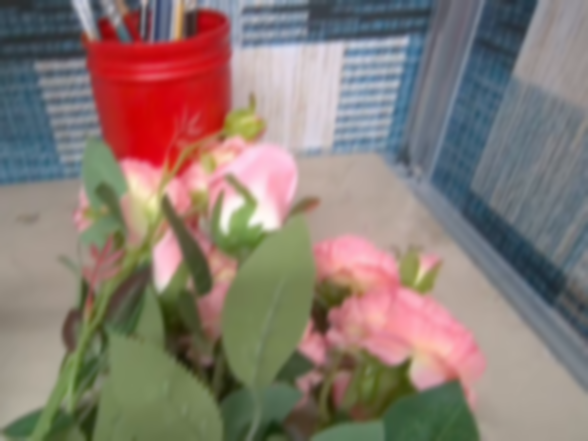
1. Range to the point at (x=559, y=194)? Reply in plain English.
The point at (x=559, y=194) lies at roughly 37.6 cm from the camera.
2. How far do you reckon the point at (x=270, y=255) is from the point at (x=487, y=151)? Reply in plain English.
The direct distance between the point at (x=270, y=255) and the point at (x=487, y=151) works out to 34.4 cm.
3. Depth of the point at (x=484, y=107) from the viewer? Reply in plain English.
The scene depth at the point at (x=484, y=107) is 44.9 cm.
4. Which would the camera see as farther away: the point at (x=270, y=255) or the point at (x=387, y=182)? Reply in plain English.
When the point at (x=270, y=255) and the point at (x=387, y=182) are compared by camera distance, the farther is the point at (x=387, y=182).
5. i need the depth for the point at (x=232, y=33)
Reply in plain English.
In camera coordinates, the point at (x=232, y=33) has a depth of 42.1 cm.
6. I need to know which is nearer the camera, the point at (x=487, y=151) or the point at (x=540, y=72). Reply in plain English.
Of the point at (x=540, y=72) and the point at (x=487, y=151), the one nearer the lens is the point at (x=540, y=72).
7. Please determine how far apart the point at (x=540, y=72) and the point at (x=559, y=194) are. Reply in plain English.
As the crow flies, the point at (x=540, y=72) to the point at (x=559, y=194) is 9.5 cm.
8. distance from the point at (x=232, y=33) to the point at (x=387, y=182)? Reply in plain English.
The distance of the point at (x=232, y=33) from the point at (x=387, y=182) is about 21.3 cm.
